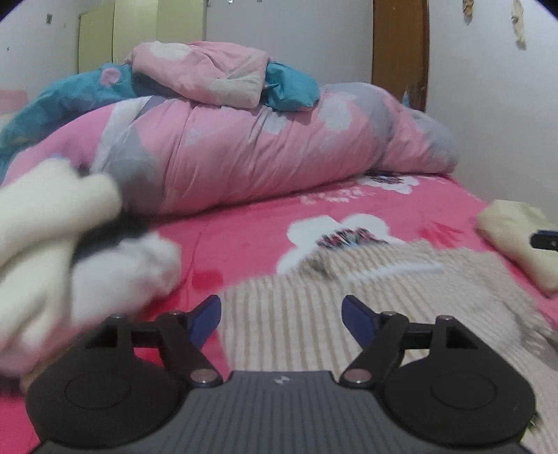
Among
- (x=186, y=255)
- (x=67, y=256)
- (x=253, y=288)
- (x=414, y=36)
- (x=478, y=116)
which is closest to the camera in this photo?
(x=67, y=256)

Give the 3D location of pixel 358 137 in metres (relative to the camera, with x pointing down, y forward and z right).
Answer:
(-0.230, 0.550, 0.179)

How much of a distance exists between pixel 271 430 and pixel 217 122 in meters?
0.466

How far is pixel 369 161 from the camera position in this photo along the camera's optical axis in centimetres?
62.1

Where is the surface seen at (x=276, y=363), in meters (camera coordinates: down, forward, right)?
(0.107, 0.203, -0.004)

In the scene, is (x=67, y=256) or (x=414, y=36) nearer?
(x=67, y=256)

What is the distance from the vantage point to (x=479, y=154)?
1.273 m

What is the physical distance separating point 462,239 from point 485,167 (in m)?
1.334

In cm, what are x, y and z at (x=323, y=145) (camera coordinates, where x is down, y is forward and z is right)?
(-19.0, 51.3, 8.8)

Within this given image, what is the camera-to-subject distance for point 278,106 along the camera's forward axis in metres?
0.490

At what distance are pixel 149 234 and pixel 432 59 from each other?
89.14 inches

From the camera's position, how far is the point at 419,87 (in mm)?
1628

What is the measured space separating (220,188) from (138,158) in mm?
158

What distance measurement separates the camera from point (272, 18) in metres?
1.772

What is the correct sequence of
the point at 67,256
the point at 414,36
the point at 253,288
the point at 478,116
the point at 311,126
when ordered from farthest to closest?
the point at 414,36
the point at 478,116
the point at 311,126
the point at 253,288
the point at 67,256

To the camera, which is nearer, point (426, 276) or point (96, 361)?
point (96, 361)

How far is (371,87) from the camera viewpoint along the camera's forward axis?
2.019 ft

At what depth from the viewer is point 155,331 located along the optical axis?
0.082m

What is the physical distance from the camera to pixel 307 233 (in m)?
0.427

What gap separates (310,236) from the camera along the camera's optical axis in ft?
1.376

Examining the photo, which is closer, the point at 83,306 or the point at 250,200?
the point at 83,306

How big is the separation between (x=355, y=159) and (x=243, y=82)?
0.309 m

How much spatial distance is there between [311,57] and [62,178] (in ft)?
8.343
